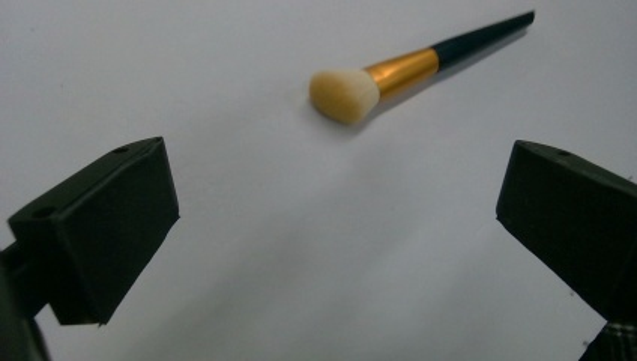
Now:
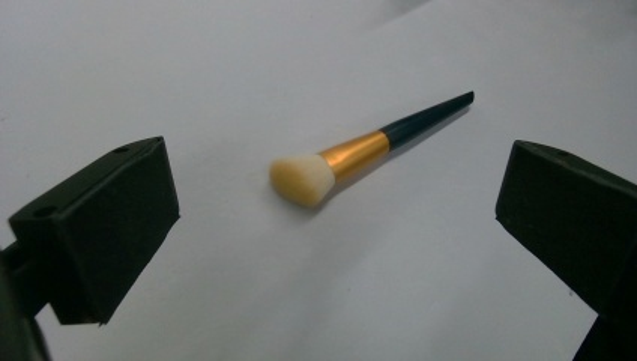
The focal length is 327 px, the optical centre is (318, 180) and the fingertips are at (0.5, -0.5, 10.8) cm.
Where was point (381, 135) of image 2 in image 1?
[431, 53]
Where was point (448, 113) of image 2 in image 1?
[503, 34]
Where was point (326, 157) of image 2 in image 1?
[372, 72]
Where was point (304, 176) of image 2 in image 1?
[348, 88]
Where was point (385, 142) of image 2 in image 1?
[434, 60]
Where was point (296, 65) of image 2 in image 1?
out of view
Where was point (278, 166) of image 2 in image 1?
[321, 77]
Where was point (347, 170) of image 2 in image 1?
[393, 88]
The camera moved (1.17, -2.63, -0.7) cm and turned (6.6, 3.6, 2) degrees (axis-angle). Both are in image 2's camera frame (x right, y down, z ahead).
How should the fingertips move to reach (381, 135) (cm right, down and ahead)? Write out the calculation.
In image 1: (431, 53)
Lens distortion: small
With the camera's turn undone = (431, 53) rotated by (-6.6, -3.6, -2) degrees = (401, 93)
Parallax in y = 93 - 135 = -42 px
Pixels from centre = 93 - 180 = -87 px
Depth = (focal length × move down - pixels from centre × move ahead) / parallax = (327 × (-2.63) - (-87) × (-0.7)) / (-42) = (-860.01 - 60.9) / (-42) = -920.91 / (-42) = 21.9 cm
Right of the camera = (x - centre x) × depth / focal length = (381 - 318) × 21.9 / 327 = 4.2 cm
Down from the camera = (y - centre y) × depth / focal length = (135 - 180) × 21.9 / 327 = -3.0 cm
Offset = (right, down, depth) - fingertips = (4.2, -3.0, 21.9) - (0.5, -0.5, 10.8) = (3.7, -2.5, 11.1) cm
Between the fingers? no
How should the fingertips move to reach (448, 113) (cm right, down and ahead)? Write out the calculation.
In image 1: (503, 34)
Lens distortion: small
With the camera's turn undone = (503, 34) rotated by (-6.6, -3.6, -2) degrees = (465, 75)
Parallax in y = 75 - 113 = -38 px
Pixels from centre = 75 - 180 = -105 px
Depth = (focal length × move down - pixels from centre × move ahead) / parallax = (327 × (-2.63) - (-105) × (-0.7)) / (-38) = (-860.01 - 73.5) / (-38) = -933.51 / (-38) = 24.6 cm
Right of the camera = (x - centre x) × depth / focal length = (448 - 318) × 24.6 / 327 = 9.8 cm
Down from the camera = (y - centre y) × depth / focal length = (113 - 180) × 24.6 / 327 = -5.0 cm
Offset = (right, down, depth) - fingertips = (9.8, -5.0, 24.6) - (0.5, -0.5, 10.8) = (9.3, -4.5, 13.8) cm
Between the fingers? no
